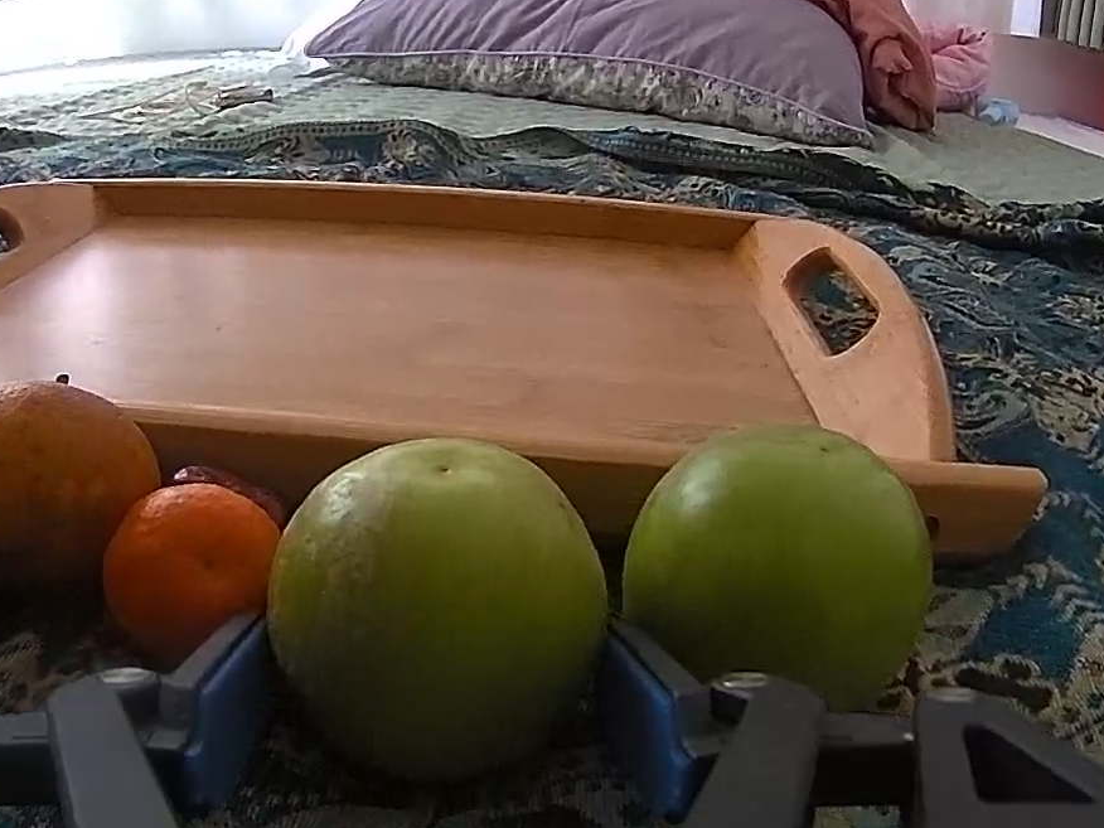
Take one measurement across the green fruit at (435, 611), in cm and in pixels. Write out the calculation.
Real size ≈ 4.4 cm
Opposite edges: (293, 685), (587, 533)
Size in the image = √((587 − 293)² + (685 − 533)²) = 331 px
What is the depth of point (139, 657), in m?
0.165
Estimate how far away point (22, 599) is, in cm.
17.9
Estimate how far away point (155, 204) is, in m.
0.445
